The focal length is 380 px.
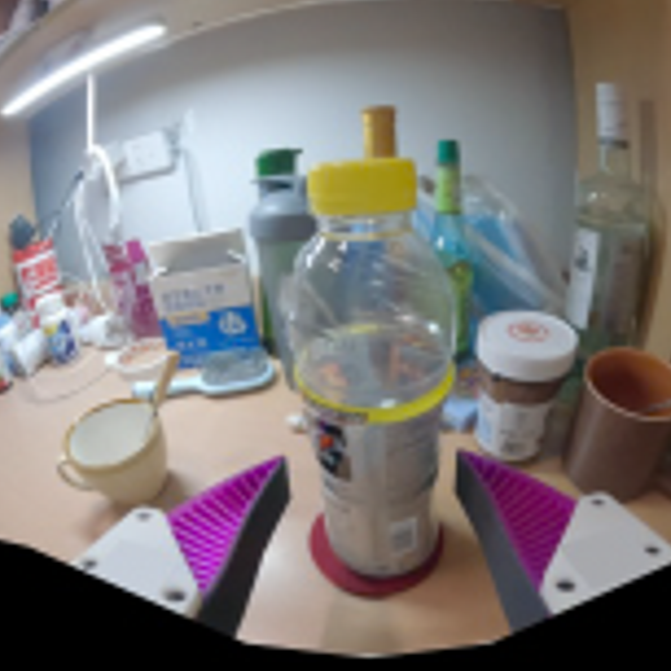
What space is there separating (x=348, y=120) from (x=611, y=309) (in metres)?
0.473

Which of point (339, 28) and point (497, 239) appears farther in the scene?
point (339, 28)

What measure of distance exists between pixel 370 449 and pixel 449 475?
181 millimetres

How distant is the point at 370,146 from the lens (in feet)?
0.956

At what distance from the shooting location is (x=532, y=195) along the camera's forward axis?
1.780 feet

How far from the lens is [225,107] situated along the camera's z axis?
55.6 centimetres

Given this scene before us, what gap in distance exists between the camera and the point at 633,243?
0.837 feet

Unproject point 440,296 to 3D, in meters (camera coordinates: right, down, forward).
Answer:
(0.037, -0.014, 0.132)

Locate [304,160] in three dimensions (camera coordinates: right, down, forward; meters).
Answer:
(-0.055, -0.287, 0.585)

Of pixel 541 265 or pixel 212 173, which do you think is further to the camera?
pixel 212 173

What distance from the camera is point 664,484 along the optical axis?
0.197 meters

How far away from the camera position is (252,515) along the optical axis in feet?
0.358

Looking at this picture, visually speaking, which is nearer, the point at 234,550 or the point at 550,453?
the point at 234,550

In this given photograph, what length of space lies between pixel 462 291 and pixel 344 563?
270 millimetres

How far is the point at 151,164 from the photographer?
0.616 meters

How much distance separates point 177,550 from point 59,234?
91.4 centimetres

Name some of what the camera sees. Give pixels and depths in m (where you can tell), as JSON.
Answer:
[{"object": "tall clear glass bottle", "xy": [611, 217]}, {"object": "pale label", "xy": [392, 475], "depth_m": 0.155}, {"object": "red label", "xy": [528, 331], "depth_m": 0.268}, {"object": "small white round cup", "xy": [116, 449], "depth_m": 0.294}, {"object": "small round red coaster", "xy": [370, 585], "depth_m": 0.209}, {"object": "strip light", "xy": [85, 67]}]

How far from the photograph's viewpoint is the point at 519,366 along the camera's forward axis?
0.240 m
